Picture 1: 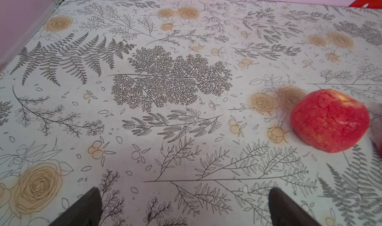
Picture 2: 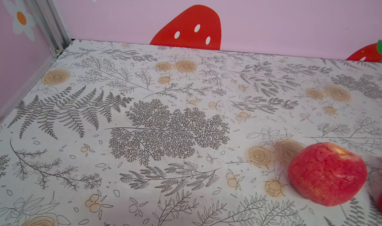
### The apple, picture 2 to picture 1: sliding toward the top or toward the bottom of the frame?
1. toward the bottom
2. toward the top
2

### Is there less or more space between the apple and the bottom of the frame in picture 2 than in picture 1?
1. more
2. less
2

